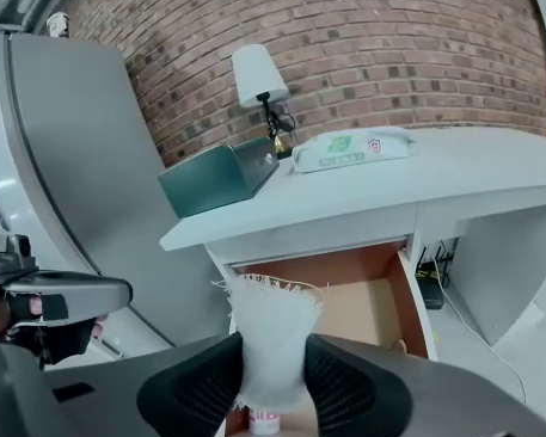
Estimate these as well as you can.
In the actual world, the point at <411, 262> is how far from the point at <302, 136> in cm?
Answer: about 63.9 centimeters
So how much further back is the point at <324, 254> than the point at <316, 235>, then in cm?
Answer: about 5.3 centimeters
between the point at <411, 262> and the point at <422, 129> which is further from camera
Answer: the point at <422, 129>
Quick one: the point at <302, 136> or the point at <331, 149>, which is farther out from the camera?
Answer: the point at <302, 136>
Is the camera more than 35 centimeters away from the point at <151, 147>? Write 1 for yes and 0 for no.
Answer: 1
